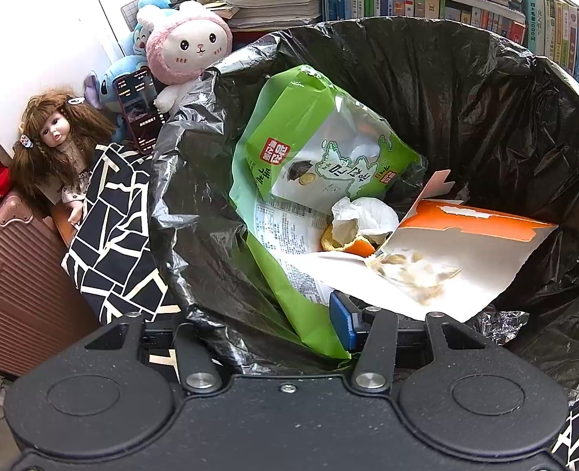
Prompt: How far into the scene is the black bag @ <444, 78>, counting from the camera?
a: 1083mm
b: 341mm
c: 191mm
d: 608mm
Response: c: 191mm

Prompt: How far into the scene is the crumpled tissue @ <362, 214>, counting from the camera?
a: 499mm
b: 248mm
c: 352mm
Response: b: 248mm

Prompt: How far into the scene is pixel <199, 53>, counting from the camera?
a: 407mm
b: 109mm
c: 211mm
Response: a: 407mm

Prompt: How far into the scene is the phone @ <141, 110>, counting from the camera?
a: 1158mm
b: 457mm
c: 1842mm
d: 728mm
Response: b: 457mm

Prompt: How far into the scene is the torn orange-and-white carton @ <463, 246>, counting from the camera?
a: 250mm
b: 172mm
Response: b: 172mm

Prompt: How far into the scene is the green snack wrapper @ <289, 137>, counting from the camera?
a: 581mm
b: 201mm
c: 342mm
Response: b: 201mm

